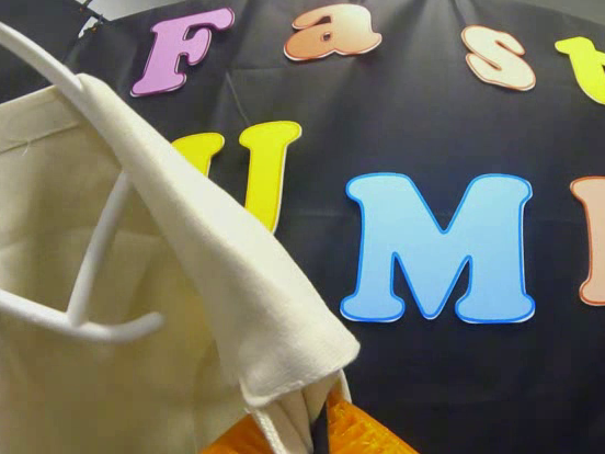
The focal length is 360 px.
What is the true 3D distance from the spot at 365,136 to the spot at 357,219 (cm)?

18.8 cm.

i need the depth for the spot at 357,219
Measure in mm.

605 mm.

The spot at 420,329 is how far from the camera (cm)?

55.0 cm.

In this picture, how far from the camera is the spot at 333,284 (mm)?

585 mm.

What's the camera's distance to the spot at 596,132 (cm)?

57.0 cm.

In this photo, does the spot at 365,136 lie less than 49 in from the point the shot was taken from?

Yes.

